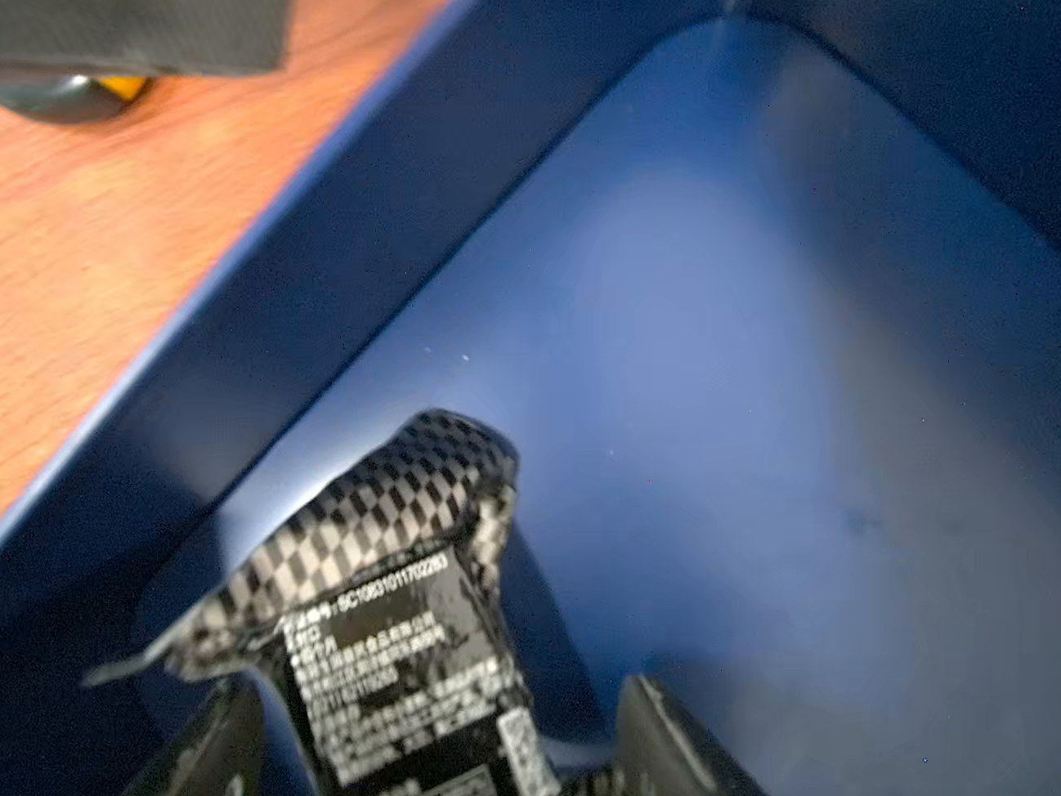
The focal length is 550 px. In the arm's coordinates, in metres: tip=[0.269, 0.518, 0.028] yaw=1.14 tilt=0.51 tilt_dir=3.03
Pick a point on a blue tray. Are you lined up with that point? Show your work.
Blue tray: at (887, 494)
Spot straight below the gripper: (467, 675)
Offset right in the image ≈ 0.073 m
Offset up in the image ≈ 0.037 m
Image right, in the arm's axes = (cos(yaw), sin(yaw)) = (cos(1.14), sin(1.14)) = (0.418, 0.909)
Image up, in the arm's axes = (-sin(yaw), cos(yaw)) = (-0.909, 0.418)
Move = offset right * image right + offset up * image up = 0.073 * (0.418, 0.909) + 0.037 * (-0.909, 0.418) = (-0.003, 0.082) m
Goal = tip + move = (0.269, 0.518) + (-0.003, 0.082) = (0.266, 0.600) m
Distance to move = sqrt((-0.003)^2 + 0.082^2) = 0.082 m
Lined up (within 0.02 m)? 0.082 >= 0.02, so no
